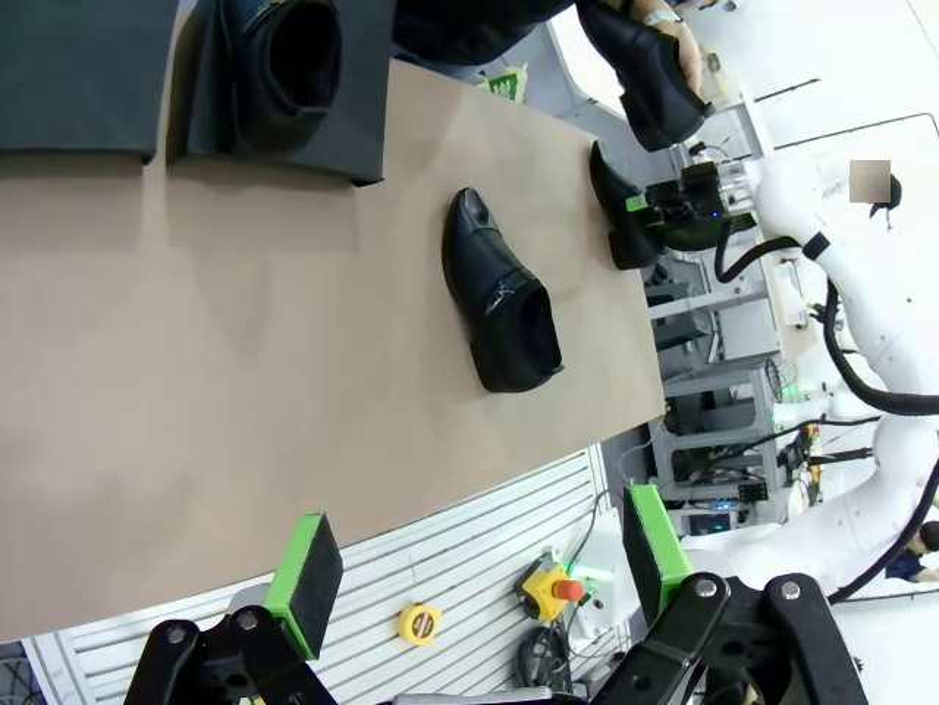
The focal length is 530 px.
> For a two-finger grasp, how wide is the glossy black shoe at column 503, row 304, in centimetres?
10.2 cm.
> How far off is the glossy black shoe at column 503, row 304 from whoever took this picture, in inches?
24.4 in.
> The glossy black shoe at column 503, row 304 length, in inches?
10.6 in.
